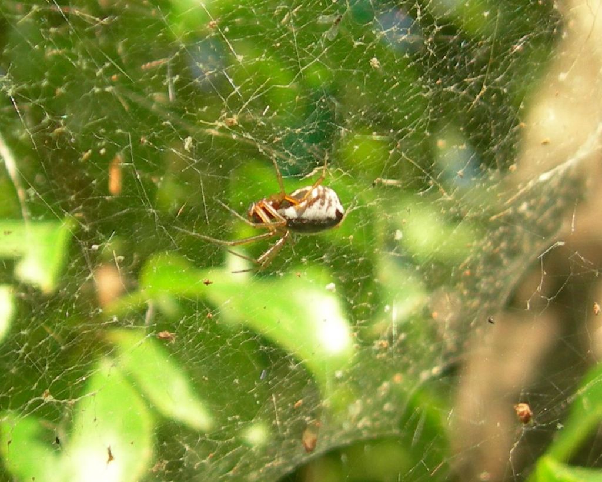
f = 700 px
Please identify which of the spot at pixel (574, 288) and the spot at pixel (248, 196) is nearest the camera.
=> spot at pixel (248, 196)
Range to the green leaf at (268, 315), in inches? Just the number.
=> 3.6
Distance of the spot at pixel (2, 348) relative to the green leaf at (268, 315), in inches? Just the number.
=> 1.3
